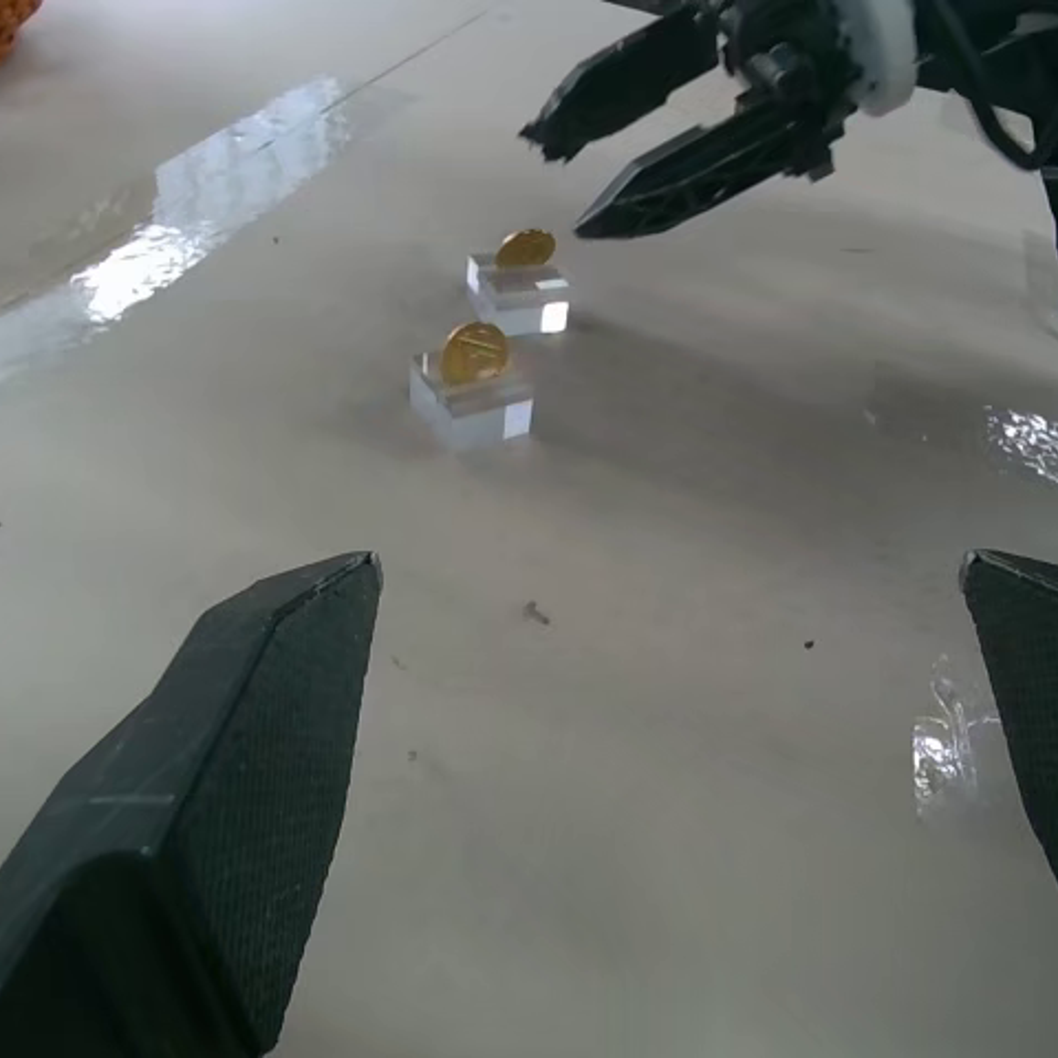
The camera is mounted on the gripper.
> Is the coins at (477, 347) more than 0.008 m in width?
yes
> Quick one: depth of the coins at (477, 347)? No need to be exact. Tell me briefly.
I'd estimate 0.26 m.
